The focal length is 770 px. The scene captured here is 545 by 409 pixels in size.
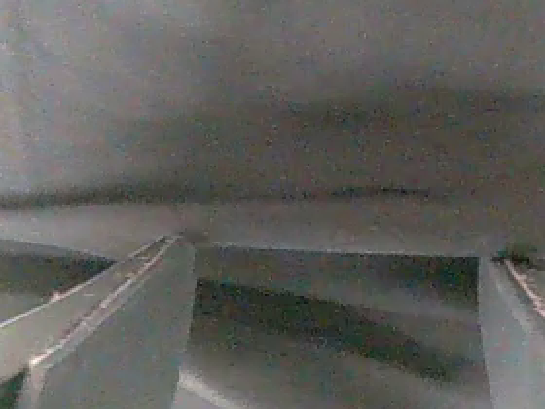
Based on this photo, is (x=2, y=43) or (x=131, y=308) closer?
(x=131, y=308)

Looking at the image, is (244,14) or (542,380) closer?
(542,380)

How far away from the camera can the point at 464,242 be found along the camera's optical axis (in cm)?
15.2

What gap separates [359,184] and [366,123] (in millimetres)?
15

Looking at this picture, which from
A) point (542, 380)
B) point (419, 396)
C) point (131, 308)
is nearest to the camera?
point (542, 380)

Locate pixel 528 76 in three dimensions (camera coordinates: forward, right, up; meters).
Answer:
(0.128, 0.044, 0.022)

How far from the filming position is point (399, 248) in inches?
6.18

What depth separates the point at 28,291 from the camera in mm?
193

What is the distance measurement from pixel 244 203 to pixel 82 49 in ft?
0.148

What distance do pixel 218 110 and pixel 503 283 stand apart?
0.064 metres

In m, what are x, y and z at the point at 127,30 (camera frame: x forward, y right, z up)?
(0.146, -0.027, 0.033)

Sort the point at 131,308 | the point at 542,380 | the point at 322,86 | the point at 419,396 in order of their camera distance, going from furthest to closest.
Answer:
the point at 419,396 → the point at 322,86 → the point at 131,308 → the point at 542,380

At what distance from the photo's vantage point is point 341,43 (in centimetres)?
13.5

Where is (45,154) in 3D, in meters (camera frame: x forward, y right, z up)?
(0.174, -0.050, 0.011)

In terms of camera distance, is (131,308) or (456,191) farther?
(456,191)

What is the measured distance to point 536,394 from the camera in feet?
0.333

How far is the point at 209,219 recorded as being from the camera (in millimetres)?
170

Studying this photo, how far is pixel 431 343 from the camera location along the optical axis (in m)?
0.174

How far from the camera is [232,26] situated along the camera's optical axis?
139 millimetres

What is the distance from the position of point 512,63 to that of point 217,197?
0.229ft

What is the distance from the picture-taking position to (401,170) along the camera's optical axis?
150 millimetres
